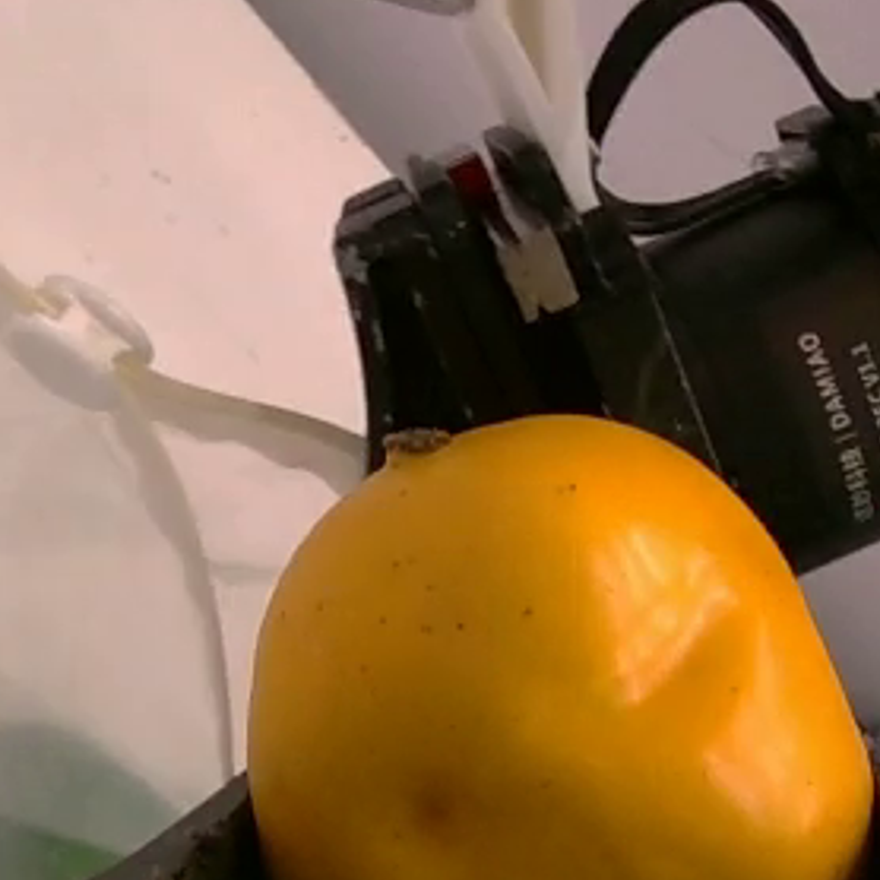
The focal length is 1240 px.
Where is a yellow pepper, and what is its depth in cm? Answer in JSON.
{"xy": [561, 796], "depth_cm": 10.9}
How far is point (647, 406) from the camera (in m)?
0.157
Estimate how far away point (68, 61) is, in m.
0.589
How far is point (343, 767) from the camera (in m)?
0.115
